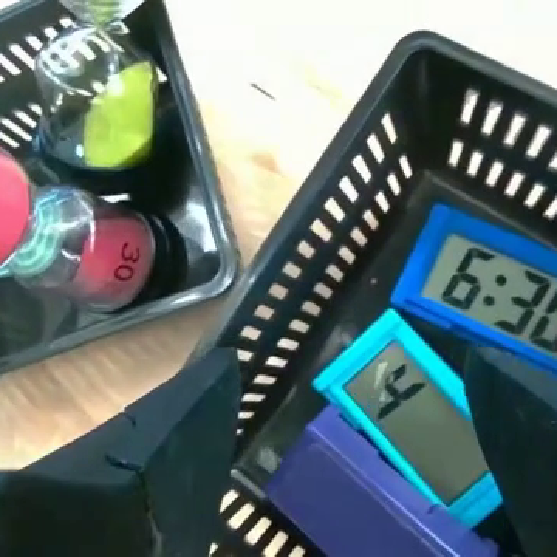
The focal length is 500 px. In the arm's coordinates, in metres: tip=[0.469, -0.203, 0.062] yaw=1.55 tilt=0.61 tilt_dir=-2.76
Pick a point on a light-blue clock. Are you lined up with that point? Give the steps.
Light-blue clock: at (406, 406)
Where the gripper would land if it went straight down: (391, 365)
Offset right in the picture ≈ 0.003 m
Offset up in the picture ≈ -0.012 m
Picture right, in the arm's axes = (cos(yaw), sin(yaw)) = (cos(1.55), sin(1.55)) = (0.021, 1.000)
Picture up, in the arm's axes = (-sin(yaw), cos(yaw)) = (-1.000, 0.021)
Move = offset right × picture right + offset up × picture up = 0.003 × (0.021, 1.000) + (-0.012) × (-1.000, 0.021) = (0.012, 0.003) m
Goal = tip + move = (0.469, -0.203) + (0.012, 0.003) = (0.481, -0.200) m
Length of the move = √(0.012² + 0.003²) = 0.012 m
Lined up (within 0.02 m)? 0.012 < 0.02, so yes
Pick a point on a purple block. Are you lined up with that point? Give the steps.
Purple block: at (350, 488)
Where the gripper would land if it went straight down: (391, 365)
Offset right in the picture ≈ -0.011 m
Offset up in the picture ≈ -0.033 m
Picture right, in the arm's axes = (cos(yaw), sin(yaw)) = (cos(1.55), sin(1.55)) = (0.021, 1.000)
Picture up, in the arm's axes = (-sin(yaw), cos(yaw)) = (-1.000, 0.021)
Move = offset right × picture right + offset up × picture up = -0.011 × (0.021, 1.000) + (-0.033) × (-1.000, 0.021) = (0.033, -0.012) m
Goal = tip + move = (0.469, -0.203) + (0.033, -0.012) = (0.502, -0.215) m
Length of the move = √(0.033² + (-0.012)²) = 0.035 m
Lined up (within 0.02 m)? 0.035 ≥ 0.02, so no
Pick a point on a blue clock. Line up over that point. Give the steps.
Blue clock: at (520, 310)
Where the gripper would land if it went straight down: (391, 365)
Offset right in the picture ≈ 0.038 m
Offset up in the picture ≈ 0.016 m
Picture right, in the arm's axes = (cos(yaw), sin(yaw)) = (cos(1.55), sin(1.55)) = (0.021, 1.000)
Picture up, in the arm's axes = (-sin(yaw), cos(yaw)) = (-1.000, 0.021)
Move = offset right × picture right + offset up × picture up = 0.038 × (0.021, 1.000) + 0.016 × (-1.000, 0.021) = (-0.015, 0.038) m
Goal = tip + move = (0.469, -0.203) + (-0.015, 0.038) = (0.454, -0.165) m
Length of the move = √((-0.015)² + 0.038²) = 0.041 m
Lined up to begin with (within 0.02 m)? 0.041 ≥ 0.02, so no
